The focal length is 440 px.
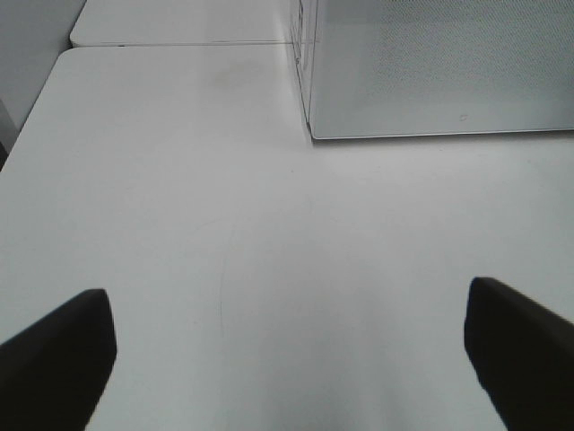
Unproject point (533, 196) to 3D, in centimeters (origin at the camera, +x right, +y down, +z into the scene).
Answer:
(27.0, 0.0, 48.7)

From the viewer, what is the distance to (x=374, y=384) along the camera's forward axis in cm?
35.1

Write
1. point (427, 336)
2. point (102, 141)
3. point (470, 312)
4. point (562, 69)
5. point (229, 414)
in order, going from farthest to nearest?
point (102, 141)
point (562, 69)
point (427, 336)
point (229, 414)
point (470, 312)

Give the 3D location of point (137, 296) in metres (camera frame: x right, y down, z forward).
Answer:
(-0.133, 0.090, 0.400)

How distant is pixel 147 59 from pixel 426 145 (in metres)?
0.421

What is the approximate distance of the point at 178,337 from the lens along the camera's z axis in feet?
1.231

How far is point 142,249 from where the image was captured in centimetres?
43.6

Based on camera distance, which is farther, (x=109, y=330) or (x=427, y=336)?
(x=427, y=336)

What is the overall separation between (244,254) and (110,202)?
0.161 metres

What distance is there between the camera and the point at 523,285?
41.3 cm

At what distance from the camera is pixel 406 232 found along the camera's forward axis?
0.453 meters

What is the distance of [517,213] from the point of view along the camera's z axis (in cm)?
47.1

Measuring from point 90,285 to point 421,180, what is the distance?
359 millimetres

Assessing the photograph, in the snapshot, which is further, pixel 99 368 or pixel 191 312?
pixel 191 312

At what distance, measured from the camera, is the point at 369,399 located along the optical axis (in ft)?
1.126

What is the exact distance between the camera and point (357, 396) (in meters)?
0.344

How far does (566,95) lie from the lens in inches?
20.06

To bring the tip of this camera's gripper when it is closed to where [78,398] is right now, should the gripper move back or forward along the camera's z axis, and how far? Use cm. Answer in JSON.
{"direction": "back", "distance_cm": 1.9}

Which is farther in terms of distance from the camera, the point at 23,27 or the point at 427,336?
the point at 23,27

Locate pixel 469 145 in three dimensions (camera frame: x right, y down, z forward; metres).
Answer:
(0.224, -0.062, 0.542)

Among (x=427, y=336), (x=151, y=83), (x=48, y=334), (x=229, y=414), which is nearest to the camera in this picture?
(x=48, y=334)

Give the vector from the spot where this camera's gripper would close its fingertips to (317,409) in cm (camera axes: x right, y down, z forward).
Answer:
(2.5, 12.9, 21.7)

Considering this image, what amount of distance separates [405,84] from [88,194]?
0.363m

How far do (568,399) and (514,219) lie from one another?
427 mm

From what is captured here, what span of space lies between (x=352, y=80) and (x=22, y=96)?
415 mm

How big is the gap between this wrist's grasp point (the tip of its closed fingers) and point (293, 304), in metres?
0.283

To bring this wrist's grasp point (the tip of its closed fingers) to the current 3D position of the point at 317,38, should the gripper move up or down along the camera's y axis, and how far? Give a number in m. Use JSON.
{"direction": "up", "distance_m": 0.189}
